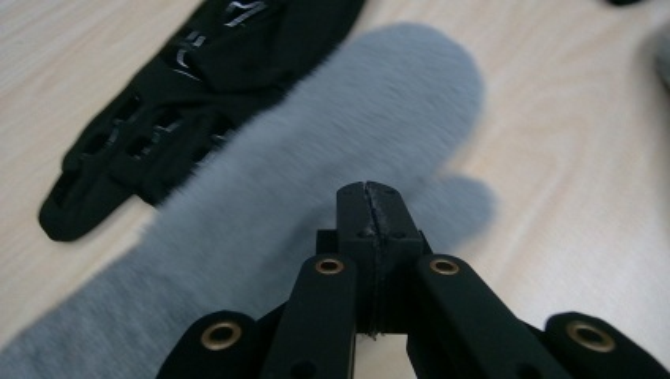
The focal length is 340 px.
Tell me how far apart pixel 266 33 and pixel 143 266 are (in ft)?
0.464

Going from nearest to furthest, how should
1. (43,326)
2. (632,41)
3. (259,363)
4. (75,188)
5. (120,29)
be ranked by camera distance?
(259,363), (43,326), (75,188), (632,41), (120,29)

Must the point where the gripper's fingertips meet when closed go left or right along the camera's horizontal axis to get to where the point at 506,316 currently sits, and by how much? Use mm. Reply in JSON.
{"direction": "right", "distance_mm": 19}

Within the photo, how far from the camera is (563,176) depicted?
0.530 ft

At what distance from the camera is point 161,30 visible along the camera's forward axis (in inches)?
8.72

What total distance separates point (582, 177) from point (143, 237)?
0.209 metres

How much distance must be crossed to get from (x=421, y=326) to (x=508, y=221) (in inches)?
3.98

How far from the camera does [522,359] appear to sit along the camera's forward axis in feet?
0.156

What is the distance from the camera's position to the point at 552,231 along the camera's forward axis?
15.1cm

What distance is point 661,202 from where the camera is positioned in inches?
6.02

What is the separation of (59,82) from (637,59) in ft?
1.099

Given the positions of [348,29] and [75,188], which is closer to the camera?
[75,188]

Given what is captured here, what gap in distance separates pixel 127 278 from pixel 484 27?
234 mm

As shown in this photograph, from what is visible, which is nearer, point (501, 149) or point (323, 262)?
point (323, 262)

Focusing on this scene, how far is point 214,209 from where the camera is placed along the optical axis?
0.161 metres

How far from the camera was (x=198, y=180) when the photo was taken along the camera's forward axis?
0.535ft

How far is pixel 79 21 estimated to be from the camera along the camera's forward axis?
230 millimetres

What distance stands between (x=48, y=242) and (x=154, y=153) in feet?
0.220

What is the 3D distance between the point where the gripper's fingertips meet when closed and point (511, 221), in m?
0.081

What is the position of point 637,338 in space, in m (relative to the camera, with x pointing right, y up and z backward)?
(0.117, -0.058, -0.132)

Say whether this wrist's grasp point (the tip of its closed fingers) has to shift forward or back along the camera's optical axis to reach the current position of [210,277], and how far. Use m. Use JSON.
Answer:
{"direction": "forward", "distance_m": 0.035}

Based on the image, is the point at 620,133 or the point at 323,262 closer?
the point at 323,262

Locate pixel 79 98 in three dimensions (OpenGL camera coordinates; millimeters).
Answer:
(-151, 54, -201)

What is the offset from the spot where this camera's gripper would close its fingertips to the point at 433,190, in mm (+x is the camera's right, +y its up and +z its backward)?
(37, 7, -49)

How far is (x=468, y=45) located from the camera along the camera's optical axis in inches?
7.87

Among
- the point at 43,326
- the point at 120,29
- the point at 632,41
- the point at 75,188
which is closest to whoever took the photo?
the point at 43,326

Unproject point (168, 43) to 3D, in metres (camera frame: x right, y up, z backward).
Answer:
(-0.093, 0.081, -0.189)
